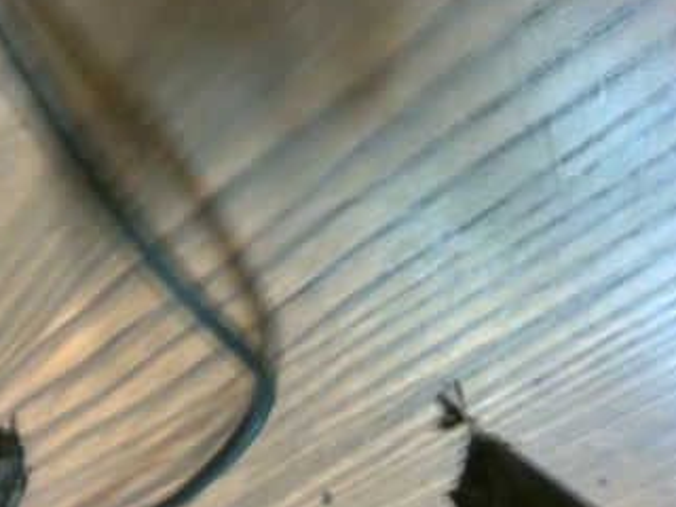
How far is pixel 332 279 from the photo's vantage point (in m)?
0.139

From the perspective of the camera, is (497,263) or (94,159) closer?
(94,159)

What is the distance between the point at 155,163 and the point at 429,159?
0.048 m

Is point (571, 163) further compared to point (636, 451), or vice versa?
point (636, 451)

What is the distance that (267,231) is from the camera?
0.130 meters

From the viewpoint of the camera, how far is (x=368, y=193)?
0.411 feet

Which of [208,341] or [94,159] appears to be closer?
[94,159]

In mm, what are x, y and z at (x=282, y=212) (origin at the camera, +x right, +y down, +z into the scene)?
(-11, -8, 127)

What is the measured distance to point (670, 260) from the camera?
0.455 feet

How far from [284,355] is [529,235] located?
57 mm

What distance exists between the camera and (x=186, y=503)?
0.192 meters

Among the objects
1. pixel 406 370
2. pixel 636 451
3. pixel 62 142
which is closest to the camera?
pixel 62 142

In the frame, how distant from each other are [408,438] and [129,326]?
7.4 centimetres

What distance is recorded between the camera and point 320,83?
0.362 ft

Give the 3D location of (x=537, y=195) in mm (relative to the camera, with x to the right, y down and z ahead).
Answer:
(35, -11, 128)

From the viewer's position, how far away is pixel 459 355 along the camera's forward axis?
0.154 metres

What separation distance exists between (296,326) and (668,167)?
75 mm

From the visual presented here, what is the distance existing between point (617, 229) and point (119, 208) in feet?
0.303

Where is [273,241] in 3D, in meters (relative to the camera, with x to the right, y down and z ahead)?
(-0.013, -0.002, 0.132)

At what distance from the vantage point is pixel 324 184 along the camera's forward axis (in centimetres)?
12.3

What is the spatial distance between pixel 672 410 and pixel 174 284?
0.117 metres

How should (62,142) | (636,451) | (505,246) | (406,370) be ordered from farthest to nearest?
(636,451) → (406,370) → (505,246) → (62,142)

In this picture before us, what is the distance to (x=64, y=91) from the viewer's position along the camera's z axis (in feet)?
0.355
